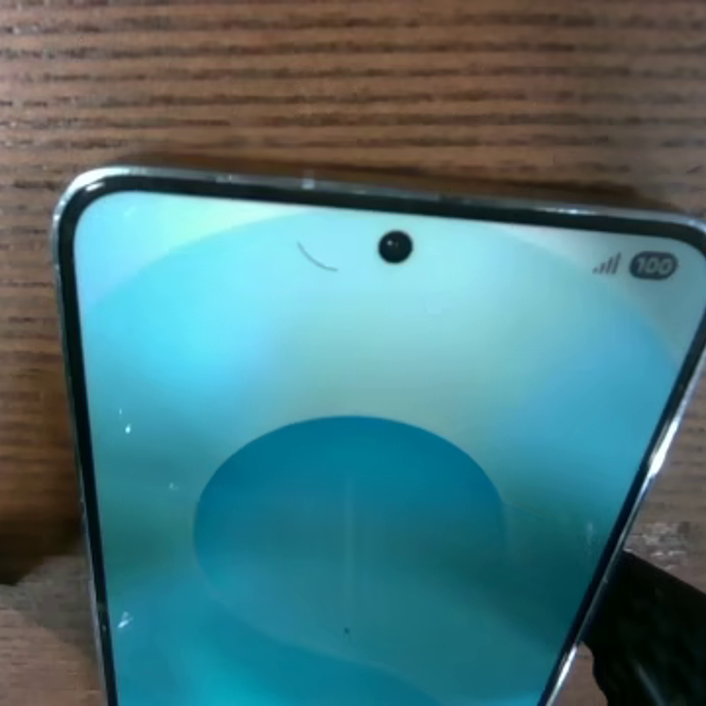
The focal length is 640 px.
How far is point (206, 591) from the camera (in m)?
0.09
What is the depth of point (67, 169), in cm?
7.1
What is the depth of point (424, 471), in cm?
7.9
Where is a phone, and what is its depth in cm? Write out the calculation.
Pixel: (383, 363)
Edge pixels: (77, 435), (671, 435)
Apparent span = 671 - 77 = 594 px
Actual span ≈ 7.2 cm
Depth = focal length × actual span / apparent span = 640 × 7.2 / 594 = 7.8 cm
